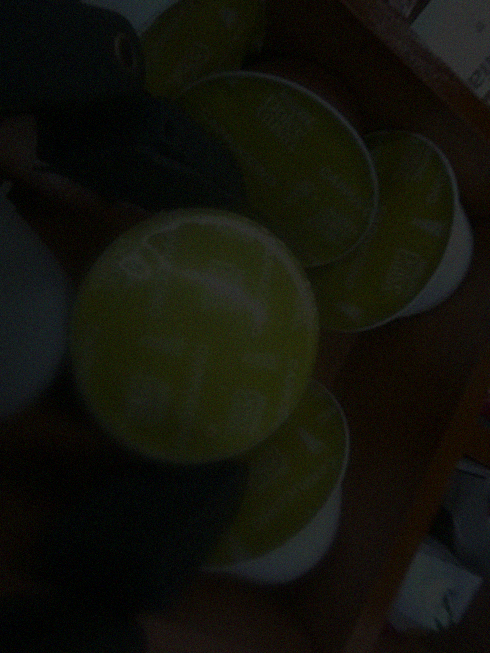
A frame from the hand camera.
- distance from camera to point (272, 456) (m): 0.097
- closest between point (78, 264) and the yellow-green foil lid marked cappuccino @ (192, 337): yellow-green foil lid marked cappuccino @ (192, 337)
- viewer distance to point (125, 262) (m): 0.077
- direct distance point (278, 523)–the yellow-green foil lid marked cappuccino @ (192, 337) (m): 0.043
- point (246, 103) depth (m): 0.083
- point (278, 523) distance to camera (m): 0.094
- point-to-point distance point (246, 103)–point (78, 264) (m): 0.060
